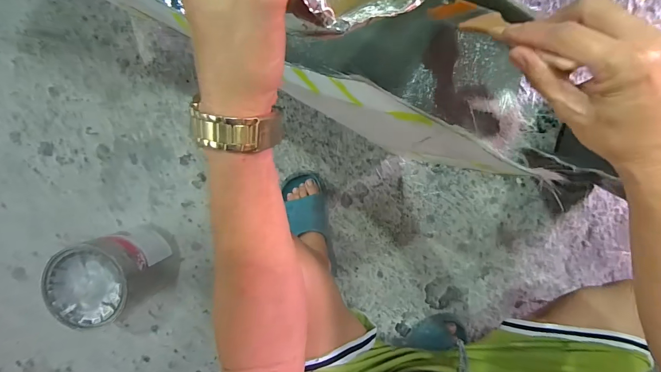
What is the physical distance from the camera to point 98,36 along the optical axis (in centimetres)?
78.8

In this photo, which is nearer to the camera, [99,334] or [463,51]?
[463,51]

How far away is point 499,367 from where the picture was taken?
1.729ft

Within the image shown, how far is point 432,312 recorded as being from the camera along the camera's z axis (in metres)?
0.806

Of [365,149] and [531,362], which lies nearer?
[531,362]

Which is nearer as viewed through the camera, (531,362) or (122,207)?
(531,362)

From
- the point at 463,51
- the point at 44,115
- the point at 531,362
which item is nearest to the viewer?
the point at 463,51

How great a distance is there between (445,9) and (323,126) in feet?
1.629

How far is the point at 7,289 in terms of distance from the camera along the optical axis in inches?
32.42

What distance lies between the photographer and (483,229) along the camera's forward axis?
0.790 meters

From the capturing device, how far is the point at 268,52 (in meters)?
0.166

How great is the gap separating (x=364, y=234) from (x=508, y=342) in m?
0.359

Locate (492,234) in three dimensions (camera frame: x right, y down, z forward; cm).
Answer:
(37.6, 11.3, 79.0)

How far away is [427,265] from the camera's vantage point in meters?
0.803

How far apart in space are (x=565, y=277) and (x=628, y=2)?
617 millimetres

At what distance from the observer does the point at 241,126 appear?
0.183 meters

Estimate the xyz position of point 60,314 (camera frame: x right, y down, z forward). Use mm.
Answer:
(-495, 236, 624)

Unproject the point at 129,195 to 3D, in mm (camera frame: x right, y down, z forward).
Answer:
(-480, 22, 813)

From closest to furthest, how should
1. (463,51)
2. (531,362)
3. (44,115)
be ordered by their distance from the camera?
(463,51)
(531,362)
(44,115)

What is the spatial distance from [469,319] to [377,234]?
292 millimetres

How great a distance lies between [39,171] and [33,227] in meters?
0.136

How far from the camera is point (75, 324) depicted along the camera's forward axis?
635 millimetres

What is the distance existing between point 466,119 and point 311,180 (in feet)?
1.467
